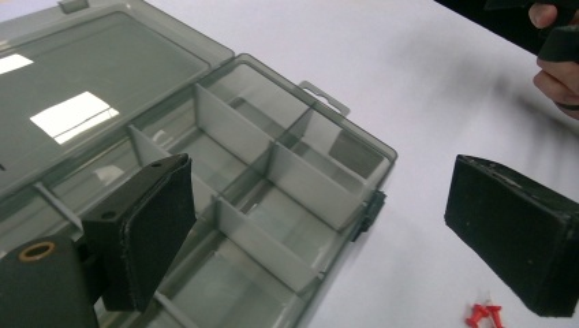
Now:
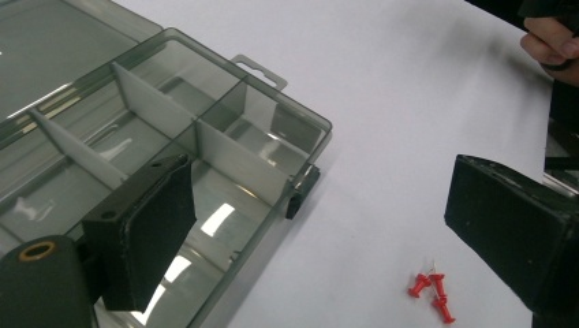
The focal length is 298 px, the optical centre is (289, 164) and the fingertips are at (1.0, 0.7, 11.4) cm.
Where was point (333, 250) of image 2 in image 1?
[392, 275]
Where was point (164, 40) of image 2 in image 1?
[236, 64]
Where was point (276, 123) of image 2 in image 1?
[336, 148]
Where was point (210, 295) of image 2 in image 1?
[301, 316]
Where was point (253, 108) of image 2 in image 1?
[314, 132]
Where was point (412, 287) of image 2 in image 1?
[470, 317]
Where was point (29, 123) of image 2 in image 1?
[124, 135]
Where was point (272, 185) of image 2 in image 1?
[340, 209]
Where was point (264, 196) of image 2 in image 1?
[329, 219]
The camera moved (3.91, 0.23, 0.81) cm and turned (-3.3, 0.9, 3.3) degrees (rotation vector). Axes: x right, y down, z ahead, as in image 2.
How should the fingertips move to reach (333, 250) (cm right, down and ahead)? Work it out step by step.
In image 1: (392, 275)
Lens distortion: small
Without the rotation = (392, 275) rotated by (3.3, -0.9, -3.3) degrees = (390, 250)
Shift in x = 390 - 333 = 57 px
Pixels from centre = 390 - 289 = 101 px
Depth = (focal length × move right - pixels from centre × move ahead) / shift = (298 × 3.91 - 101 × 0.81) / 57 = (1165.18 - 81.81) / 57 = 1083.37 / 57 = 19.0 cm
Right of the camera = (x - centre x) × depth / focal length = (333 - 289) × 19.0 / 298 = 2.8 cm
Down from the camera = (y - centre y) × depth / focal length = (250 - 164) × 19.0 / 298 = 5.5 cm
Offset = (right, down, depth) - fingertips = (2.8, 5.5, 19.0) - (1.0, 0.7, 11.4) = (1.8, 4.8, 7.6) cm
Between the fingers? no
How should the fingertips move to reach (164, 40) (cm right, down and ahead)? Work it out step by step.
In image 1: (236, 64)
Lens distortion: small
Without the rotation = (236, 64) rotated by (3.3, -0.9, -3.3) degrees = (224, 48)
Shift in x = 224 - 164 = 60 px
Pixels from centre = 224 - 289 = -65 px
Depth = (focal length × move right - pixels from centre × move ahead) / shift = (298 × 3.91 - (-65) × 0.81) / 60 = (1165.18 - (-52.65)) / 60 = 1217.83 / 60 = 20.3 cm
Right of the camera = (x - centre x) × depth / focal length = (164 - 289) × 20.3 / 298 = -8.5 cm
Down from the camera = (y - centre y) × depth / focal length = (40 - 164) × 20.3 / 298 = -8.4 cm
Offset = (right, down, depth) - fingertips = (-8.5, -8.4, 20.3) - (1.0, 0.7, 11.4) = (-9.5, -9.1, 8.9) cm
Between the fingers? no
